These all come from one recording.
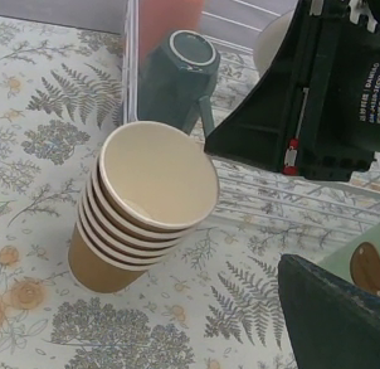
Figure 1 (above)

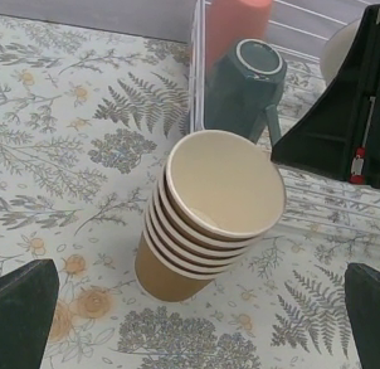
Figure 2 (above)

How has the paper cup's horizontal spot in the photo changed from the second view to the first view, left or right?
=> left
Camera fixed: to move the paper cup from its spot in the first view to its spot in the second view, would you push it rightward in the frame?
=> yes
